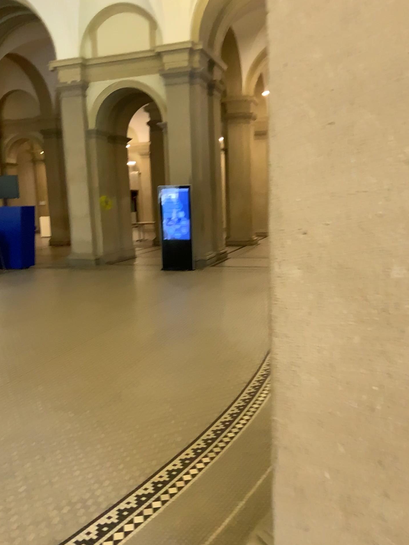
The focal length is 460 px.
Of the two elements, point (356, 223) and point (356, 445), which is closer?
point (356, 223)

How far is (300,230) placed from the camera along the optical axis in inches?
43.7

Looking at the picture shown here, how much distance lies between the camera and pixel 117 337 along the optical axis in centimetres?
475

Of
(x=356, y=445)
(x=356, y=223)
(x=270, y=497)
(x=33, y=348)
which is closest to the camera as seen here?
(x=356, y=223)

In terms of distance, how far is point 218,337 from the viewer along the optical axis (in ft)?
15.5

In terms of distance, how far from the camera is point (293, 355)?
117 cm

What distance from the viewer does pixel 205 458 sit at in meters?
2.52

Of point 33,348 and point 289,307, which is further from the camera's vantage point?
point 33,348

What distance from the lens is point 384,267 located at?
0.96 m

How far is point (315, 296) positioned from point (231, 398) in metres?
2.35

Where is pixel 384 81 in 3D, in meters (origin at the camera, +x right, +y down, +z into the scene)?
(0.36, -0.38, 0.91)

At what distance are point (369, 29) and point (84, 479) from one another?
7.59 ft

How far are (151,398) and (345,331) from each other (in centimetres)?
251

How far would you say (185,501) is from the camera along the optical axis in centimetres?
217

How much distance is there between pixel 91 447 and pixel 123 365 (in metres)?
1.36

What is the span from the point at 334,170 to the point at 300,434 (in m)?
0.68

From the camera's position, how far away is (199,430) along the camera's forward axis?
283cm

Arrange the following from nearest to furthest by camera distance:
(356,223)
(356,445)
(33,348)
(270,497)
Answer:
(356,223) → (356,445) → (270,497) → (33,348)

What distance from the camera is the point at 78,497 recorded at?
222cm

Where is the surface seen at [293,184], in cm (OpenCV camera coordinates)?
(22, -21, 111)

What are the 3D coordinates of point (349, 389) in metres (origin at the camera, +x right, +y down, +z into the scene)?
(0.34, 0.27, 1.07)

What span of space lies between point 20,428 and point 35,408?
0.91 ft
